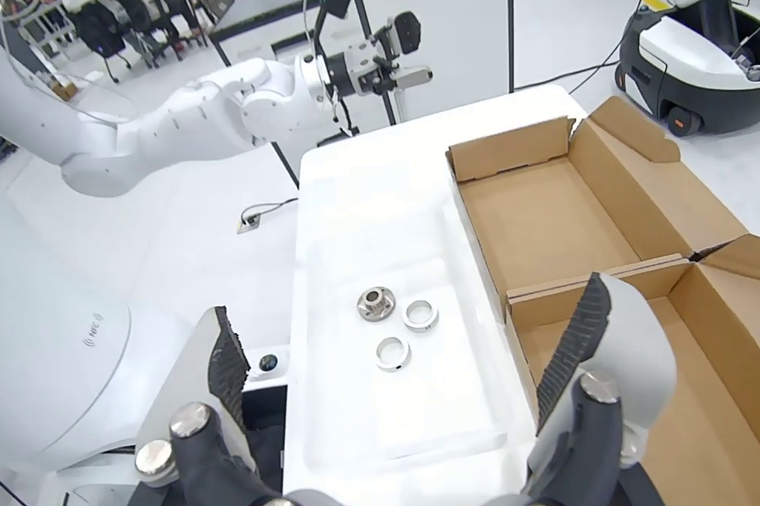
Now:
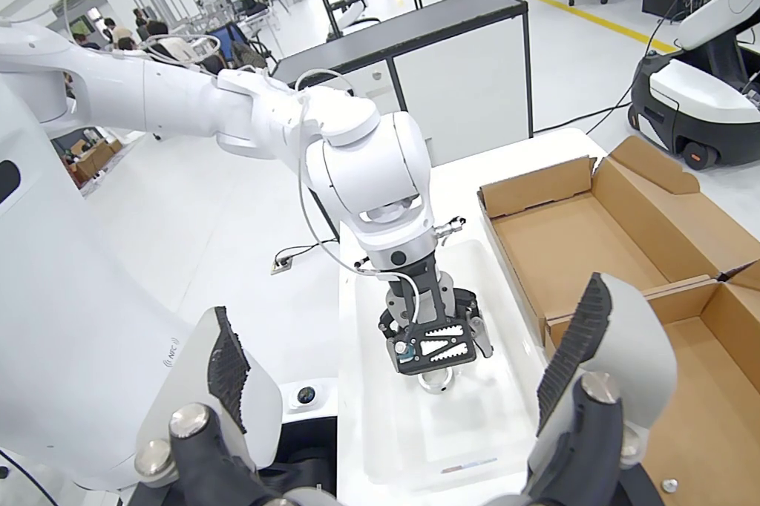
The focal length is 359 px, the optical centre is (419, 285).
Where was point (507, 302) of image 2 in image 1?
[470, 274]
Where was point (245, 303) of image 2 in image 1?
[210, 263]
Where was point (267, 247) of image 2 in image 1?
[232, 204]
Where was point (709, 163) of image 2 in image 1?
[691, 130]
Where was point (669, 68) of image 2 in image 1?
[660, 26]
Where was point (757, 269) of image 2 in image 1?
[732, 249]
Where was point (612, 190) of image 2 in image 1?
[589, 155]
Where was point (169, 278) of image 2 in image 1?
[129, 235]
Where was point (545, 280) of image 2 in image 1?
[513, 251]
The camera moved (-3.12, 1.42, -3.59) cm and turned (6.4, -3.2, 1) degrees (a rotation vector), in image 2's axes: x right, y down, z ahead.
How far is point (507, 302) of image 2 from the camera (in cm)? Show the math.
Same point in image 1: (470, 274)
Lens distortion: small
Without the rotation = (470, 274) rotated by (-6.4, 3.2, -1) degrees = (491, 313)
Shift in x = 491 − 507 = -16 px
Pixels from centre = 491 − 419 = 72 px
Depth = (focal length × move right − pixels from centre × move ahead) / shift = (359 × (-3.12) − 72 × (-3.59)) / (-16) = (-1120.08 − (-258.48)) / (-16) = -861.6 / (-16) = 53.9 cm
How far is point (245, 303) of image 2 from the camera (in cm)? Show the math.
Same point in image 1: (210, 263)
Lens distortion: small
Without the rotation = (210, 263) rotated by (-6.4, 3.2, -1) degrees = (236, 307)
Shift in x = 236 − 245 = -9 px, too small to triangulate
Depth ≈ 180.8 cm
